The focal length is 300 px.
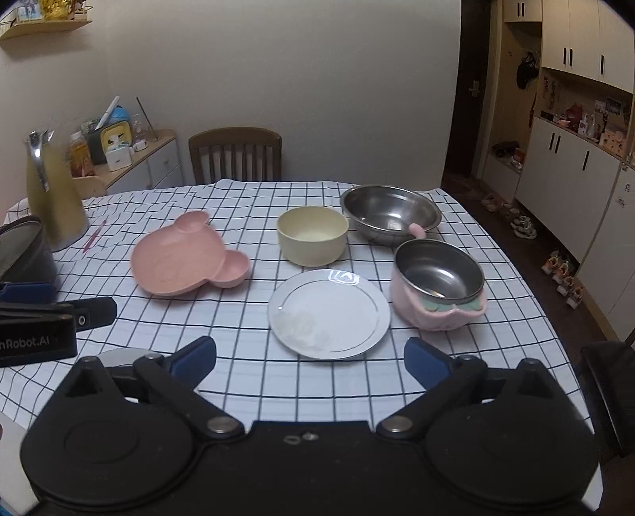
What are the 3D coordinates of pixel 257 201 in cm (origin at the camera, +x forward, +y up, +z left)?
(63.8, 15.4, 12.1)

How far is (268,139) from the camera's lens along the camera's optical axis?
111.8cm

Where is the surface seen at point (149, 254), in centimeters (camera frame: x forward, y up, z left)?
(46.1, 2.8, 28.3)

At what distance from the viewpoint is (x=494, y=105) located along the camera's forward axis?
217.9 centimetres

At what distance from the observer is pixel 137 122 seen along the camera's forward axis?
102.7 cm

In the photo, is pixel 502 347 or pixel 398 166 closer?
pixel 502 347

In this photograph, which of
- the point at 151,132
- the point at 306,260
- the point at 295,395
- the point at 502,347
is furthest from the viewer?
the point at 151,132

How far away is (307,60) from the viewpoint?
1000 mm

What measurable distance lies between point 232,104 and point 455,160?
8.424 ft

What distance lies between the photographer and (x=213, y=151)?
4.042ft

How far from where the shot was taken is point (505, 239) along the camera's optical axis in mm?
1930

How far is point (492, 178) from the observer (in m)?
2.512

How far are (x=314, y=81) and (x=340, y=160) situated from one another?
0.389m

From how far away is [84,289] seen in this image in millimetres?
407

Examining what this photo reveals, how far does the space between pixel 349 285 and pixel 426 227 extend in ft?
0.658

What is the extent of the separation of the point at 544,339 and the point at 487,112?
9.763 feet

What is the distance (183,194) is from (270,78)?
2.395ft

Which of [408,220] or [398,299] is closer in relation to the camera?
[398,299]

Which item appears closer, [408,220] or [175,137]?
[408,220]

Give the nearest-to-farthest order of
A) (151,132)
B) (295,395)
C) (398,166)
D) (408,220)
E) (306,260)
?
(295,395) → (306,260) → (408,220) → (151,132) → (398,166)

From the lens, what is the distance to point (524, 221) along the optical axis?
196.1 cm

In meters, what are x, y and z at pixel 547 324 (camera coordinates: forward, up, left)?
(0.354, -0.085, -0.375)

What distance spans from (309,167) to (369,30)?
70.2 cm
